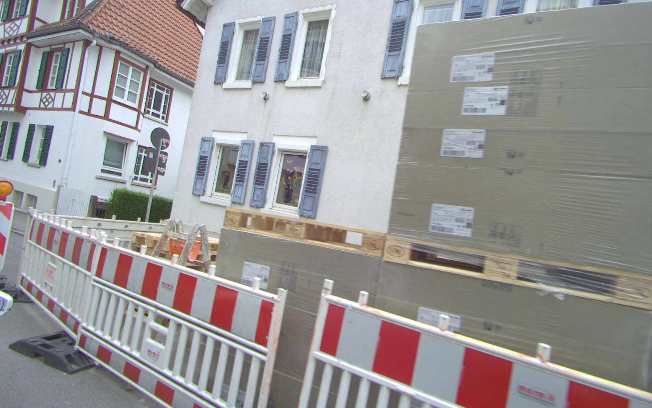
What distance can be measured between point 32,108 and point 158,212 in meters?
7.37

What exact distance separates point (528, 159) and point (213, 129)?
853 centimetres

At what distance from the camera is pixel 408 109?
1.90 meters

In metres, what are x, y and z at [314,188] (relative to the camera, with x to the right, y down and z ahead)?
(-0.28, -0.52, 7.26)

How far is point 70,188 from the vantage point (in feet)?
39.9

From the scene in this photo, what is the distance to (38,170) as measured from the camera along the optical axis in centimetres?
1355

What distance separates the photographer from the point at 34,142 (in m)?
13.7

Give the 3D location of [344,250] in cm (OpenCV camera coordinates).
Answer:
(12, 26, 240)

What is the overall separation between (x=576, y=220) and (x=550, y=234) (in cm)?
13

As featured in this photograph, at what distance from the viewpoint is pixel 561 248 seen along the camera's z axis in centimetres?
158

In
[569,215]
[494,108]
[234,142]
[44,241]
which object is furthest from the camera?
[234,142]

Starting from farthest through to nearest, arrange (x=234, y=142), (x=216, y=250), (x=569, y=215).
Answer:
(x=234, y=142) > (x=216, y=250) > (x=569, y=215)

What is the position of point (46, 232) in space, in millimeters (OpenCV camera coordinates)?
(-3277, 210, 3903)

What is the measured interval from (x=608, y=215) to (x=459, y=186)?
65cm

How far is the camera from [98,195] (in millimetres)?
13536

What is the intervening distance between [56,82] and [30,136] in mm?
2514

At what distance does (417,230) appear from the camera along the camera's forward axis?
1867mm

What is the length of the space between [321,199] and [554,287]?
17.6 ft

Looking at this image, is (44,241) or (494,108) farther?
(44,241)

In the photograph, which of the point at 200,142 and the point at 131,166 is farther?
the point at 131,166

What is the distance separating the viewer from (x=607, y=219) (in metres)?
1.53

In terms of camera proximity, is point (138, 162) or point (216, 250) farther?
point (138, 162)

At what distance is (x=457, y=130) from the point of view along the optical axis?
1819 mm
